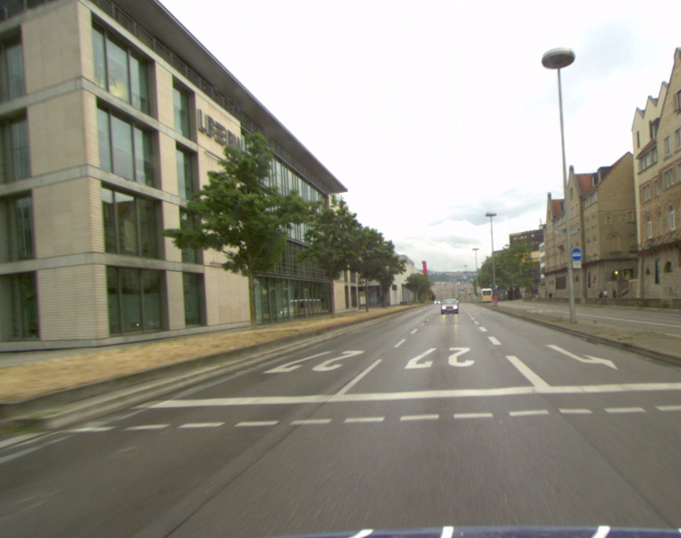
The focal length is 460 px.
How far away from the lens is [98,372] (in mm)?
10391

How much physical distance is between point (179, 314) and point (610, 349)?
22459mm

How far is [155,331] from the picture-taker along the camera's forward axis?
2624cm

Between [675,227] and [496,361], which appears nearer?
[496,361]

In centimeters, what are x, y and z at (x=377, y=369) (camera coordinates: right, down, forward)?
(99, 244, 1112)

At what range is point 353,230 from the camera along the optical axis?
3720 cm

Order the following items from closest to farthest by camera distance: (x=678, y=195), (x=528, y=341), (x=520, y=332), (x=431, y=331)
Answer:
1. (x=528, y=341)
2. (x=520, y=332)
3. (x=431, y=331)
4. (x=678, y=195)

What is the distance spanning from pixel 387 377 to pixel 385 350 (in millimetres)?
5000

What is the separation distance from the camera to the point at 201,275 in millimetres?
30575

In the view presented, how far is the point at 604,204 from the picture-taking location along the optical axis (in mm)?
57979

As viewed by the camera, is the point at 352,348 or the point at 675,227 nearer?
the point at 352,348

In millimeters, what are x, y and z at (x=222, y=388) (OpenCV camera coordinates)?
(-2235, 2457, 10081)

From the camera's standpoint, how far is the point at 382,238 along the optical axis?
5162 cm

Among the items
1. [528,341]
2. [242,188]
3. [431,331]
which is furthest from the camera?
[242,188]

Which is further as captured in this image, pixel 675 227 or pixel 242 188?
pixel 675 227

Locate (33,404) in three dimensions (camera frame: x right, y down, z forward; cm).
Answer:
(-412, 194, 757)

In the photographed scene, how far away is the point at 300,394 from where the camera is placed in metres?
8.80

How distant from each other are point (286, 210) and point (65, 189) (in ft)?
29.1

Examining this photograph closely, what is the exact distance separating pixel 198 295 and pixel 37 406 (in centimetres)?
2346

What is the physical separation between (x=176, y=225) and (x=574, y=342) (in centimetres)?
2200

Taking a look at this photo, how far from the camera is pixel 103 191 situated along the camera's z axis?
81.8 ft

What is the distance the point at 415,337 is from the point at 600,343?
819 centimetres

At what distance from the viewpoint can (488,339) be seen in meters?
16.7
